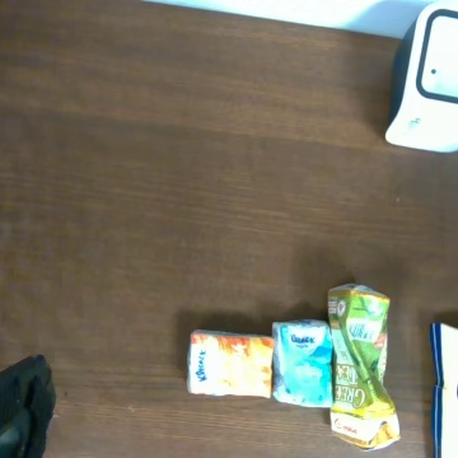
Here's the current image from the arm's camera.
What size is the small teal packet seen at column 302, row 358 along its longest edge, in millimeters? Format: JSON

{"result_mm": 72}

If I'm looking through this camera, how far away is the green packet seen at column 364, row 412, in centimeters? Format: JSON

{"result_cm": 34.8}

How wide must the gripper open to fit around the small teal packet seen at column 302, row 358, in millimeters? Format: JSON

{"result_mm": 51}

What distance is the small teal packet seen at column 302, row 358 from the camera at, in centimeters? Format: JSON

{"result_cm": 36.7}

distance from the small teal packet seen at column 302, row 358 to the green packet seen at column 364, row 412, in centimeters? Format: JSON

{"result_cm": 6.8}

